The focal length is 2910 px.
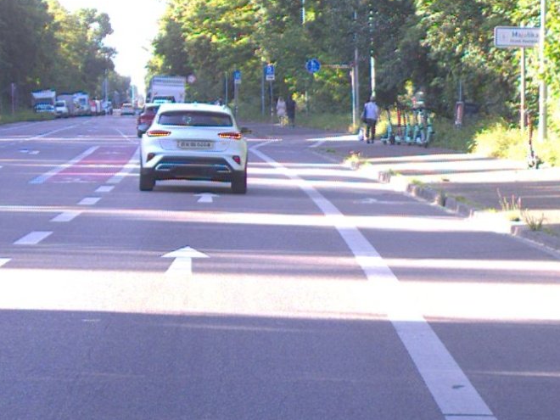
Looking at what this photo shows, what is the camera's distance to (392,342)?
18595 mm

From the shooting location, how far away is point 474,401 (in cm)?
1511

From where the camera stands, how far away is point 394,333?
19.3 metres

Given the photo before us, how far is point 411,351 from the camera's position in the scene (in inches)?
713

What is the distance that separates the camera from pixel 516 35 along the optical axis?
71.8 m

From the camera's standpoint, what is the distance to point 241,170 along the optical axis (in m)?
48.0

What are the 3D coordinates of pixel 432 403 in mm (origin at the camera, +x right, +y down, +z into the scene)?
(781, 986, 14951)

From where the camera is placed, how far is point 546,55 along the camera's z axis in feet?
246

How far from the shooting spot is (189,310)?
20.9m

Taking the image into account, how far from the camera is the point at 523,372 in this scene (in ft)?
55.3

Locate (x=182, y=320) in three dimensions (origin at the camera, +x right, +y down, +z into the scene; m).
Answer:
(-0.67, 0.75, 20.00)

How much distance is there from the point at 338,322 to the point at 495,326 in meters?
1.11

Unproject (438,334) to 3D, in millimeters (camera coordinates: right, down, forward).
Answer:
(1038, 810, 19090)
